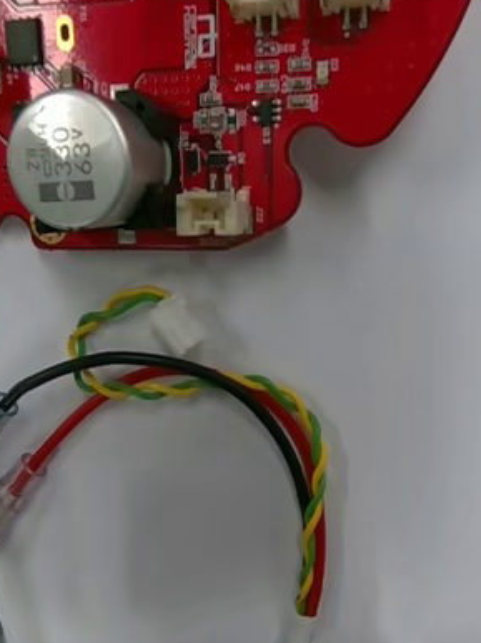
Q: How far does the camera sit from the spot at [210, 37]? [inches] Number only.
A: 3.3
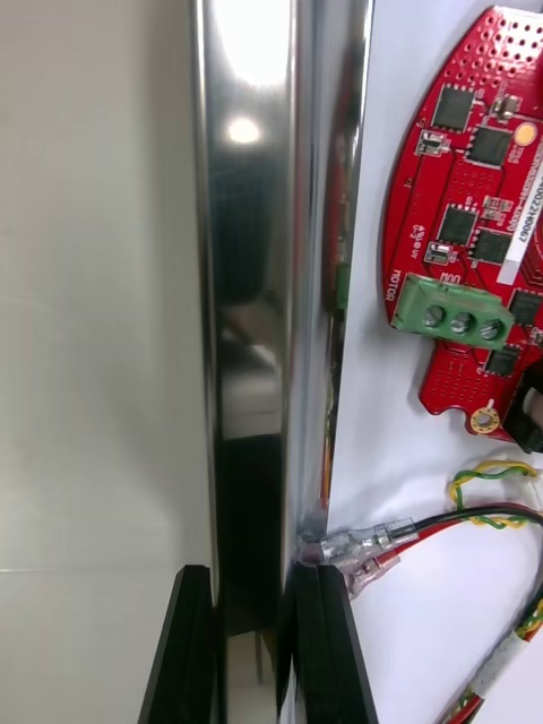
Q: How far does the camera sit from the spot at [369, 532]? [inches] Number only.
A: 4.7
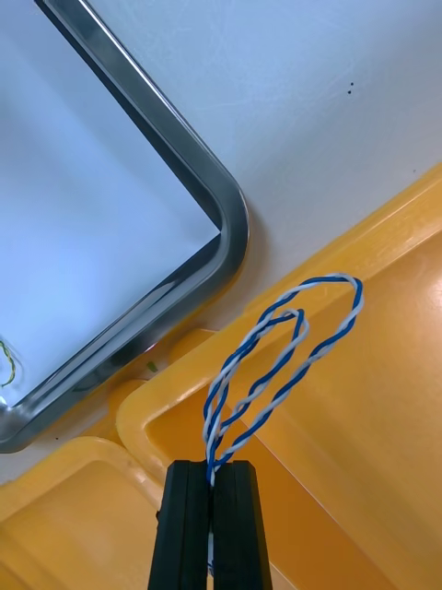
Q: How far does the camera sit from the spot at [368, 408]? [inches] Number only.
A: 8.6
